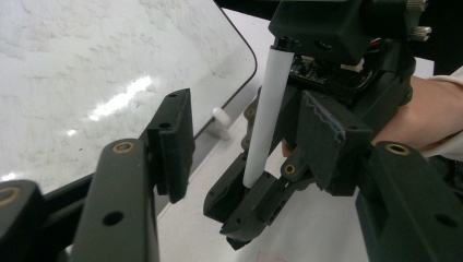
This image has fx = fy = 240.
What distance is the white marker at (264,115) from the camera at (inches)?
4.8 inches.
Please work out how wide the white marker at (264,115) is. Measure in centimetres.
1.1 centimetres.
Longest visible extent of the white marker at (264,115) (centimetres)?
7.5 centimetres.
